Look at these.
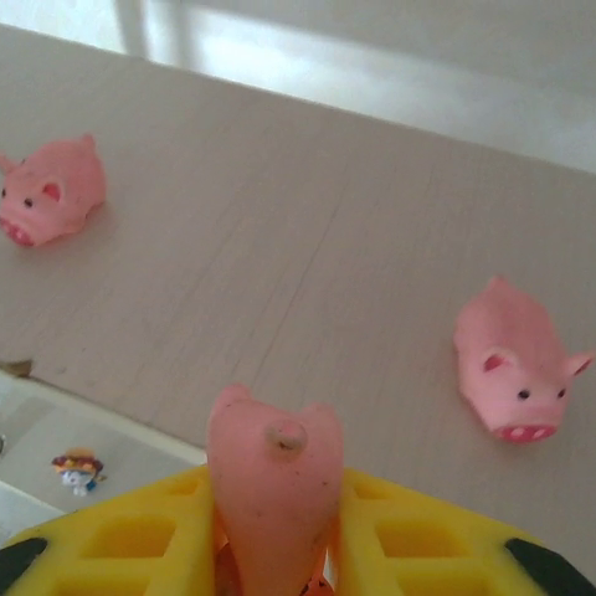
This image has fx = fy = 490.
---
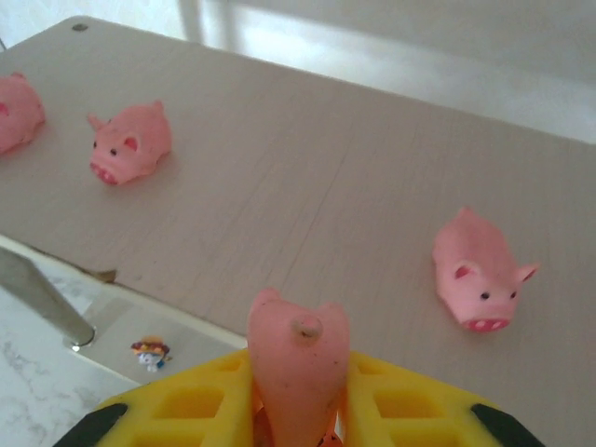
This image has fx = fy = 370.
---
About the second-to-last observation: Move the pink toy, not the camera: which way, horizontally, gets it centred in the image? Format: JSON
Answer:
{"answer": "left"}
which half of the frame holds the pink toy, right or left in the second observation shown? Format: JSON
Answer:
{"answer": "right"}
